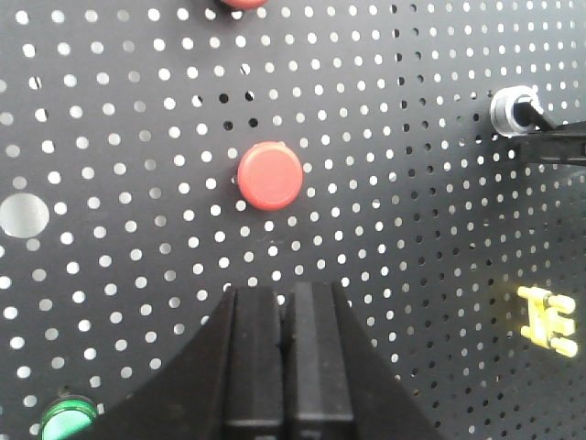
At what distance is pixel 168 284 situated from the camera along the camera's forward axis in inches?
10.06

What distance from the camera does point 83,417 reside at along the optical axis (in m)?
0.232

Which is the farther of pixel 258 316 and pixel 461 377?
pixel 461 377

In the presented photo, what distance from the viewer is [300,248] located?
287 mm

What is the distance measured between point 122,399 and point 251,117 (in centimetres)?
17.3

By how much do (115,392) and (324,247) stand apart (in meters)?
0.146

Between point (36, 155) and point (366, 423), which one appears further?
point (36, 155)

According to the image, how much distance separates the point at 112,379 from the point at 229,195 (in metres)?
0.118

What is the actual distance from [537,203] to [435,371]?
0.525 ft

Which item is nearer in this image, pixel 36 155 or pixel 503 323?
pixel 36 155

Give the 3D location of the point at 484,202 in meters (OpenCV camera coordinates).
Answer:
(0.156, 0.001, 0.351)

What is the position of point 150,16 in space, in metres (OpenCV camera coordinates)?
(-0.071, -0.098, 0.244)

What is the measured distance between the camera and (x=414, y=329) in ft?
1.079

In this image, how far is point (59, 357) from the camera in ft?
0.779

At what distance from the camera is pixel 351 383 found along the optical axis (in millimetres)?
75

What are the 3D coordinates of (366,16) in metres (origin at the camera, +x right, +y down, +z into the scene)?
(0.054, -0.120, 0.295)

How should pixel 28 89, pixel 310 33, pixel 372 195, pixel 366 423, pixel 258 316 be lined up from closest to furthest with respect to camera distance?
1. pixel 366 423
2. pixel 258 316
3. pixel 28 89
4. pixel 310 33
5. pixel 372 195

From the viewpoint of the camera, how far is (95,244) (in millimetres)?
241

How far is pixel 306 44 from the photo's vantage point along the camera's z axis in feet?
0.920

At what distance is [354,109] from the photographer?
297 millimetres

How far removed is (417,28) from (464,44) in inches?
1.71

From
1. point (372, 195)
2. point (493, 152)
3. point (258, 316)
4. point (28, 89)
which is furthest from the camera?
point (493, 152)

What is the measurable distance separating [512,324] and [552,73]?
0.678ft
